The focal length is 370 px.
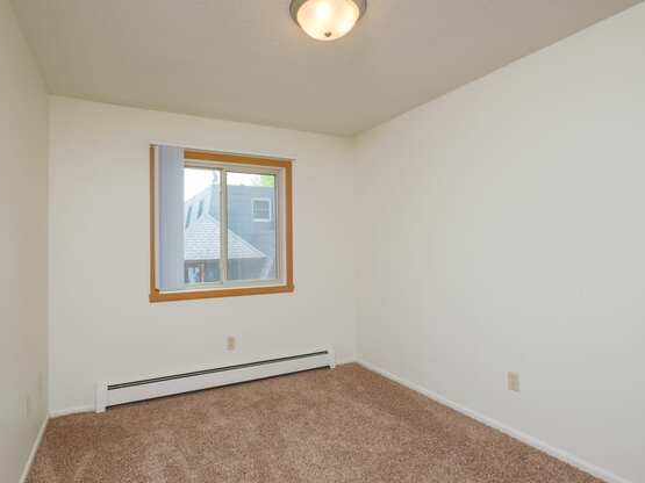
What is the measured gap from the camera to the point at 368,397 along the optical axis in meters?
2.97

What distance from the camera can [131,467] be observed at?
2.00 metres

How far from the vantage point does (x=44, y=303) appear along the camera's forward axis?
2460 mm

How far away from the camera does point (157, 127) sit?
2.99 metres

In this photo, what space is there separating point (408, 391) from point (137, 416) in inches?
82.7

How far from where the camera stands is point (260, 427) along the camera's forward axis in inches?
97.0

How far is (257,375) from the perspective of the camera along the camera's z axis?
10.8 ft

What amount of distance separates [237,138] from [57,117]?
1.37 metres

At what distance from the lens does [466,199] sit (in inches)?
108

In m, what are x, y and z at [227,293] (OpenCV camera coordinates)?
(-0.85, 0.46, 3.26)

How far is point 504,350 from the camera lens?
2.47 m

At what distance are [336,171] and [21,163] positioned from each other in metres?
2.66

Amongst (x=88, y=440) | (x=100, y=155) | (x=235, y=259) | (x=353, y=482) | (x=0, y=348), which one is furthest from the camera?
(x=235, y=259)

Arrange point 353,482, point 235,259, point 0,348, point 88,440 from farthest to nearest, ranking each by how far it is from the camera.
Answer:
1. point 235,259
2. point 88,440
3. point 353,482
4. point 0,348

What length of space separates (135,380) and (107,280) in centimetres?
81

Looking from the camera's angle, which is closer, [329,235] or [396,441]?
[396,441]

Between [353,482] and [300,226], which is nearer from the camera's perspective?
[353,482]

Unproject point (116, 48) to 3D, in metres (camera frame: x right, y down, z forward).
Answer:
(-1.18, -1.11, 2.06)

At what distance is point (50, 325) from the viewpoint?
2.59 metres

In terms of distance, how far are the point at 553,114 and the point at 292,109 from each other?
6.07 feet

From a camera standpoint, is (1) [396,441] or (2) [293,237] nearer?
(1) [396,441]

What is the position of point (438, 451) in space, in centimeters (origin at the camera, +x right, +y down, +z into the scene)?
(68, 124, 222)

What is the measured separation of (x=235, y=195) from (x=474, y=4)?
95.2 inches
